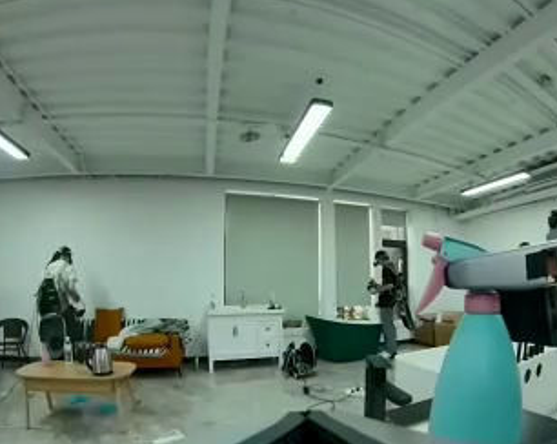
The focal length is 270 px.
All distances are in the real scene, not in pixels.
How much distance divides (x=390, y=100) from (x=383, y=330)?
3.155m

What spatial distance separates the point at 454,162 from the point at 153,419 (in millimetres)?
4953

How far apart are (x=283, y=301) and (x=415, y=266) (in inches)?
108.13

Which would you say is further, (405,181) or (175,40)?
(405,181)

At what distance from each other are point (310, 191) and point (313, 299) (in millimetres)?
1846

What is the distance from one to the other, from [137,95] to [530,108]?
3.976 meters

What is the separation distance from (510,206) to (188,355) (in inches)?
251.25

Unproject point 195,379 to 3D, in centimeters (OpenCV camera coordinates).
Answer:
(-102.3, 182.8, 284.9)

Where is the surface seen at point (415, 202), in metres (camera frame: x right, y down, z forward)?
(2.759, -0.466, 5.263)

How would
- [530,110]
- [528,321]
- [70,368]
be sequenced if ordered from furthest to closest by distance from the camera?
[530,110]
[70,368]
[528,321]

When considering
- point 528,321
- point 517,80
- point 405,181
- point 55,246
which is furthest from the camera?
point 405,181

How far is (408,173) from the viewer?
442.3 centimetres

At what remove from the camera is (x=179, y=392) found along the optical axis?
2443 millimetres

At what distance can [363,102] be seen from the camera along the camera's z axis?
2.736m

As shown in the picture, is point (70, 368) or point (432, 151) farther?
point (432, 151)

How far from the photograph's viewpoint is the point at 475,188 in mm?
3847

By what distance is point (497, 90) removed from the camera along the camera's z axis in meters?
2.168

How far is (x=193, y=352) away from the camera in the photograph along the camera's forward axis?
3.636 m

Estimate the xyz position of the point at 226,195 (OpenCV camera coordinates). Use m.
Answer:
(-0.817, -0.428, 4.393)

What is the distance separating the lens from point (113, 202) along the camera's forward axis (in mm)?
3873

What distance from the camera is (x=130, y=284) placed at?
3.671 m

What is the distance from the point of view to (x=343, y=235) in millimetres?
4802

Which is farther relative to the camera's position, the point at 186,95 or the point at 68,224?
the point at 68,224
